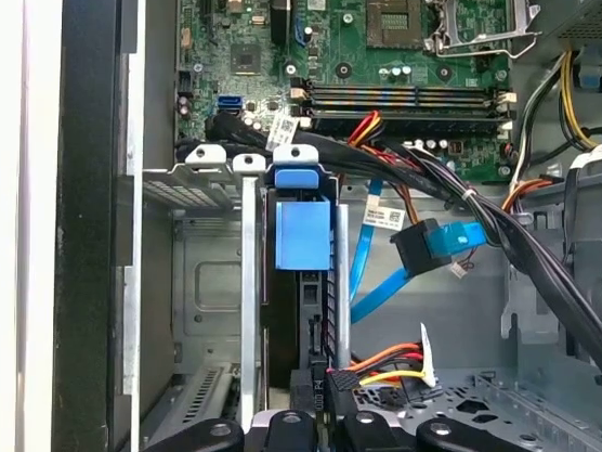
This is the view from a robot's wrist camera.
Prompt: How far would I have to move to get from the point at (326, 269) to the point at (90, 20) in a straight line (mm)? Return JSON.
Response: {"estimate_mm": 123}

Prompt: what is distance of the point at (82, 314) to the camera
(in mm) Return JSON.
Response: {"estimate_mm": 141}

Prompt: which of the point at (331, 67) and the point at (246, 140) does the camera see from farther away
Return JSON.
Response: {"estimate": "point at (331, 67)"}

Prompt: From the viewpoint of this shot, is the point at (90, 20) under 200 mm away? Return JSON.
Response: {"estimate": true}

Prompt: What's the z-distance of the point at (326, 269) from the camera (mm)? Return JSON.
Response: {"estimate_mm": 167}

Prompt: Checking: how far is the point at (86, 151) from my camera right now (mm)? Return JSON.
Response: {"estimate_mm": 144}

